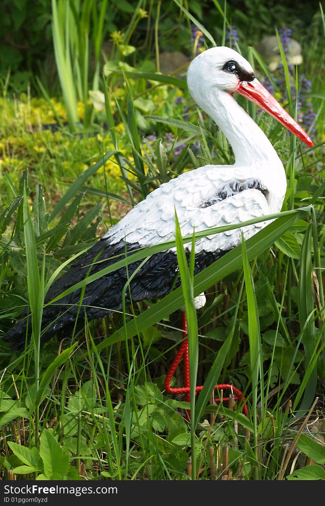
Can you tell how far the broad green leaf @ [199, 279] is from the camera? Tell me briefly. Close to 47.8 inches.
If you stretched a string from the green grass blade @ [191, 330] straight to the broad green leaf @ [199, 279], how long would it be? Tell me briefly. Around 4.9 inches.
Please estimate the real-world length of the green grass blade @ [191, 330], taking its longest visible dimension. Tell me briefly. around 14.5 inches
